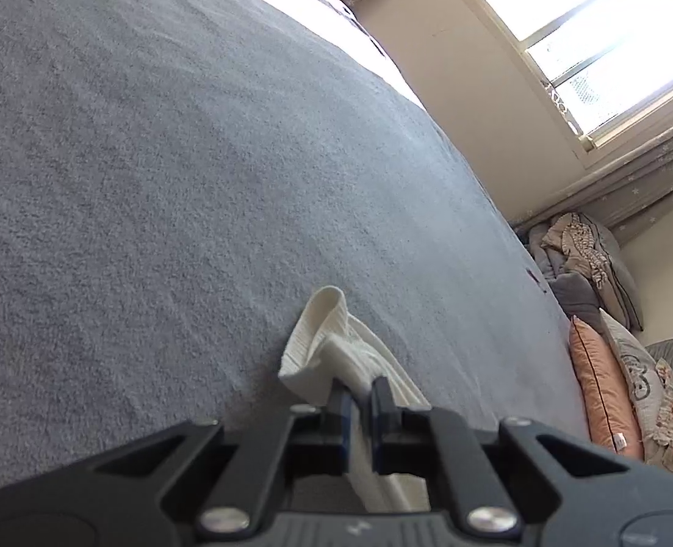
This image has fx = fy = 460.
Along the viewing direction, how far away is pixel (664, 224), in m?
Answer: approx. 2.145 m
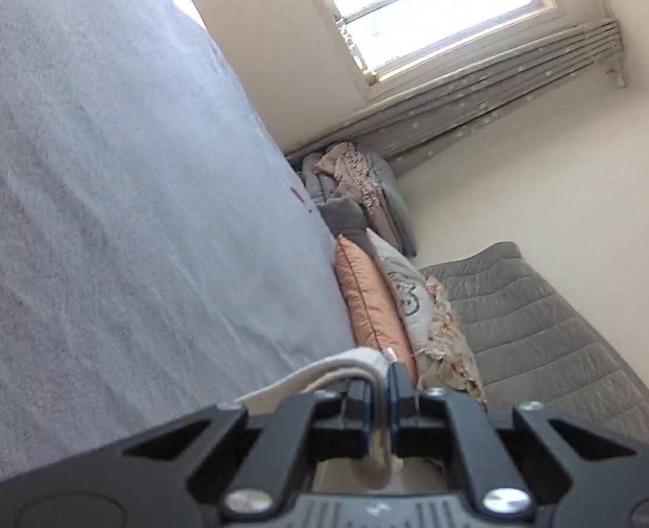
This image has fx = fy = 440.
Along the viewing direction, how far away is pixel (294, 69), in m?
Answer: approx. 2.252 m
